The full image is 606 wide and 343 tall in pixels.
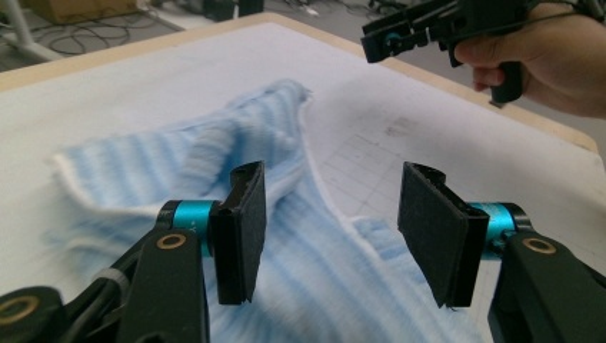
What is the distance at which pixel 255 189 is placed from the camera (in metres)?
0.089

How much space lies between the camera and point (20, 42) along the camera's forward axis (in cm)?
145.8

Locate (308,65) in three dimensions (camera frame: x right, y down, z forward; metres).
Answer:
(0.006, -0.145, 0.421)

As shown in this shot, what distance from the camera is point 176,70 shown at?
0.351m

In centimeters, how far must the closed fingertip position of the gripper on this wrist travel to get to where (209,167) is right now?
10.2

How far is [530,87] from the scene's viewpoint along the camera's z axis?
0.268m

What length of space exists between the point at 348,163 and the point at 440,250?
0.202 meters

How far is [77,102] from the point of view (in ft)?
0.917

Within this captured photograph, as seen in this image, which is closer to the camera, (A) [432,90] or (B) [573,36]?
(B) [573,36]

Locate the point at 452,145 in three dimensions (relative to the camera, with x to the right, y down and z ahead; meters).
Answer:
(0.159, -0.028, 0.330)

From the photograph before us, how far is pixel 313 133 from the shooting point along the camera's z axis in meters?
0.302

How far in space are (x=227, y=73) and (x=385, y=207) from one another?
0.243 metres

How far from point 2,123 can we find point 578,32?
43.1 cm

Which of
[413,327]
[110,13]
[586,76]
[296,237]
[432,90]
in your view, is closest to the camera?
[413,327]

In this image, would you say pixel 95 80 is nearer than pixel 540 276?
No

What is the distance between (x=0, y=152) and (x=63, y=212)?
8.3 cm

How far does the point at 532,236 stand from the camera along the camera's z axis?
0.219 ft

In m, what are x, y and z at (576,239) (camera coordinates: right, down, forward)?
(0.225, 0.056, 0.254)

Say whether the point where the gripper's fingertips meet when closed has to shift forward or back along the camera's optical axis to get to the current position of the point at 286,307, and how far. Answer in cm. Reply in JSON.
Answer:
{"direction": "forward", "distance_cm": 4.7}

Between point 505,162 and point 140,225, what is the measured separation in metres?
0.339

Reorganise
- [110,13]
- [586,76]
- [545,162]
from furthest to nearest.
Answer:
[110,13], [545,162], [586,76]

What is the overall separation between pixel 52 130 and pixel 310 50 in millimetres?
335

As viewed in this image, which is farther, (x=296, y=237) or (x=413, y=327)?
(x=296, y=237)

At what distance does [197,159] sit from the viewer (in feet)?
0.616

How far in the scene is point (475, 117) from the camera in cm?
38.5

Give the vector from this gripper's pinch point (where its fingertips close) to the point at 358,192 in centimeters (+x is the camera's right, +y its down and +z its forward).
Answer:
(3.5, 0.9, 13.9)

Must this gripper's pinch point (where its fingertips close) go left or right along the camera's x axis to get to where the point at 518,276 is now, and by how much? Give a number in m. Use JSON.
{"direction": "right", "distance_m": 0.032}
